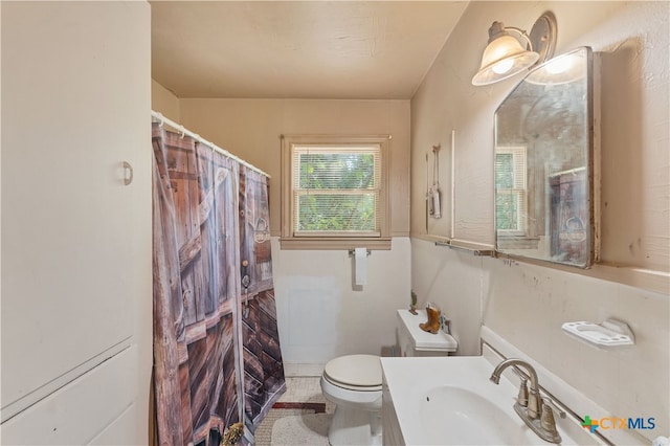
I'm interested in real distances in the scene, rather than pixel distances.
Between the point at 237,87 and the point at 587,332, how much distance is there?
2529mm

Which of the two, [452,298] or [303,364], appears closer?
[452,298]

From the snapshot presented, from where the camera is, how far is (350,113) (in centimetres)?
245

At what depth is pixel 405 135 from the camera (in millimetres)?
2457

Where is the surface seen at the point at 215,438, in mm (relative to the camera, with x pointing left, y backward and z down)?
(590, -1351, 1059)

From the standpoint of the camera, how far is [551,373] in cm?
84

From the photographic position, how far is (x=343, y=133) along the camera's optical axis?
2.44 meters

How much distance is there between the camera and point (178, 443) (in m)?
1.03

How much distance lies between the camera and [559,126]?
77 cm

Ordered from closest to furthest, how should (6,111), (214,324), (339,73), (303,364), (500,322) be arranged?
(6,111) < (500,322) < (214,324) < (339,73) < (303,364)

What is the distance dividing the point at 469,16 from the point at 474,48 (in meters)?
0.20

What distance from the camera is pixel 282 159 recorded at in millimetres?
2451

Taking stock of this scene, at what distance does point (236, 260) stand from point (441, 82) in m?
1.70

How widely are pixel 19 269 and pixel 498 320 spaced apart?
144 centimetres

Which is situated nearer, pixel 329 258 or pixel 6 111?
pixel 6 111

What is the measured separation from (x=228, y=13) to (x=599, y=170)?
1719 millimetres

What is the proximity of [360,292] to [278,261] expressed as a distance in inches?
30.7

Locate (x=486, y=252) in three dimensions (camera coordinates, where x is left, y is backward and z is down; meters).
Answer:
(-0.62, -1.13, 0.12)

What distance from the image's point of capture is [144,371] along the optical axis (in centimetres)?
91

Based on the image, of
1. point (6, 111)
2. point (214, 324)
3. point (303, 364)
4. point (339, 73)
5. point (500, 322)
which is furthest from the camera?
point (303, 364)

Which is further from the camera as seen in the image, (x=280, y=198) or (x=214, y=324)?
(x=280, y=198)

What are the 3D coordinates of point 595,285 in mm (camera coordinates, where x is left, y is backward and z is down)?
(-657, -693, 157)

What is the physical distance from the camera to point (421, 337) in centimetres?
151
